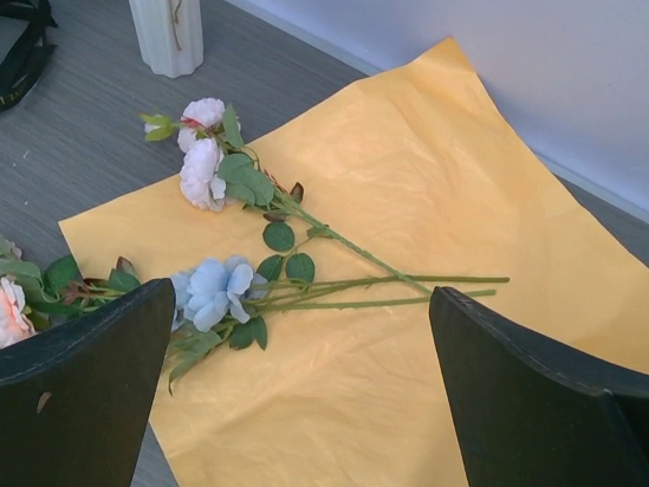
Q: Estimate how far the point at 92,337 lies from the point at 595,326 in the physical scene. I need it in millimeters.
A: about 562mm
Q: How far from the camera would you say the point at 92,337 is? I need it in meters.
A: about 0.095m
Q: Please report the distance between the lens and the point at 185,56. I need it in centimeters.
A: about 57.9cm
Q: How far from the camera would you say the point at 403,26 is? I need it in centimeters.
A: about 61.9cm
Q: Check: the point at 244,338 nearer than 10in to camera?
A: no
